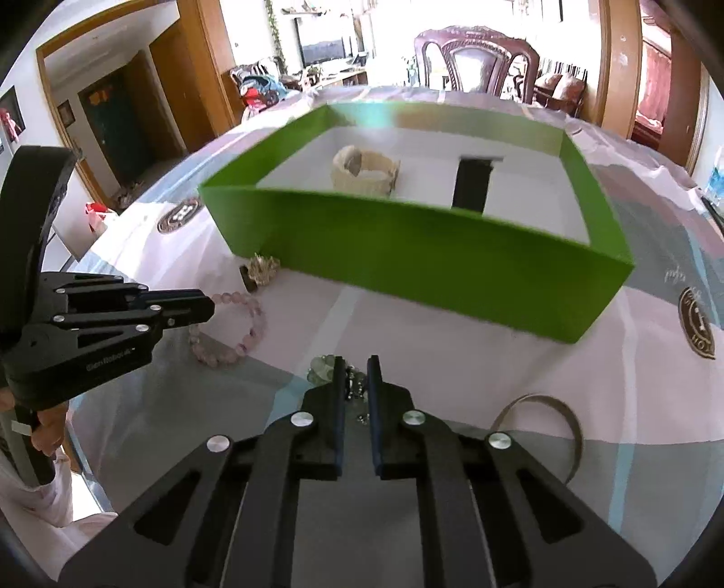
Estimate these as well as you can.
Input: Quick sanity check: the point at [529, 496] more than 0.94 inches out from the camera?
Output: yep
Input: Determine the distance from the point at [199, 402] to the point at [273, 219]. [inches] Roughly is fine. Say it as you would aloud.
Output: five inches
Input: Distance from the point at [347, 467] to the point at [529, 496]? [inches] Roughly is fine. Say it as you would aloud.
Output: four inches
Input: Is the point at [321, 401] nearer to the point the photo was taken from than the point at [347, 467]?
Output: yep
